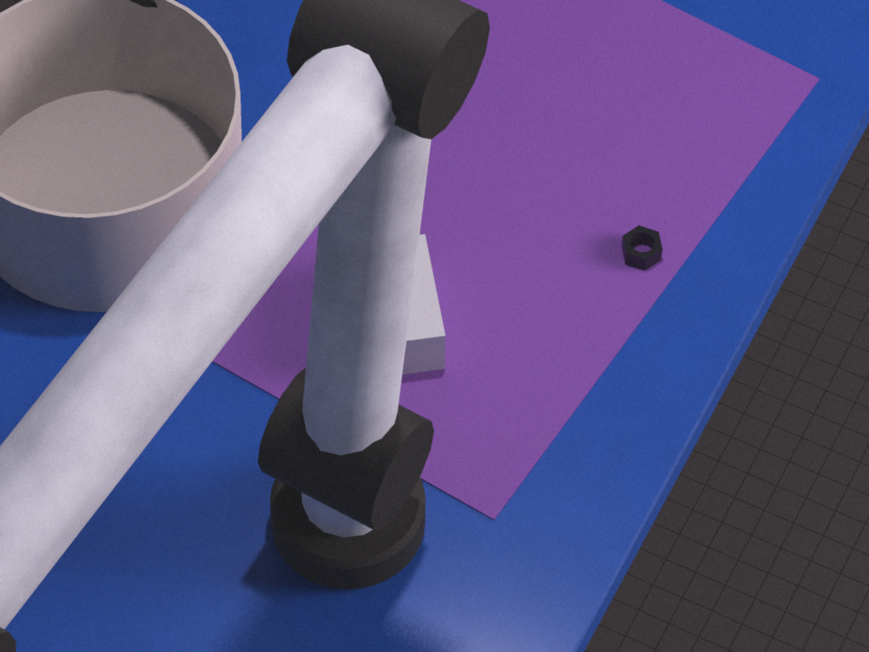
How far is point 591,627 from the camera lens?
1.996 m

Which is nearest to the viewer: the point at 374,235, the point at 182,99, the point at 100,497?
the point at 100,497

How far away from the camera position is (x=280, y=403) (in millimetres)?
1921

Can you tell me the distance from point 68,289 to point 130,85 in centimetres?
19.2

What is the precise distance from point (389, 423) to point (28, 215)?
0.996 feet

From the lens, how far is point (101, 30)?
7.112ft

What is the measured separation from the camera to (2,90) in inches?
85.37

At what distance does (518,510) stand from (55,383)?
1.702 feet

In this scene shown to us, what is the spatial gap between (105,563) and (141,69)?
1.270ft

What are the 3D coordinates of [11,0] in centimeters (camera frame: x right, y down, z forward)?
(-48.1, -37.0, 349.4)

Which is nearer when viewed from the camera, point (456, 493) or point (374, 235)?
point (374, 235)

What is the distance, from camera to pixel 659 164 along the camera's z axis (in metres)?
2.193

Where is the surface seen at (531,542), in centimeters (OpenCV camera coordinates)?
(6.4, 14.3, 202.1)

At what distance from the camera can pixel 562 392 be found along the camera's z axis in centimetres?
208.5

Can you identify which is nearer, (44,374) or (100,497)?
(100,497)

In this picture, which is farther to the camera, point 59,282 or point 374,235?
point 59,282

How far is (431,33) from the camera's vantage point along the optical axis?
1.642 m

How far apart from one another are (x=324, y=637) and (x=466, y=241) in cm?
32.6

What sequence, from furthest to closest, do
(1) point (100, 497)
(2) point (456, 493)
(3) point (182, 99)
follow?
(3) point (182, 99) → (2) point (456, 493) → (1) point (100, 497)

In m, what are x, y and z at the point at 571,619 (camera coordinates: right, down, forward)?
(0.089, 0.190, 1.990)

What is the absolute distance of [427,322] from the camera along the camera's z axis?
206.7 centimetres

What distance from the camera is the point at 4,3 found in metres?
3.491

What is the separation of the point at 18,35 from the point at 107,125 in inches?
3.99
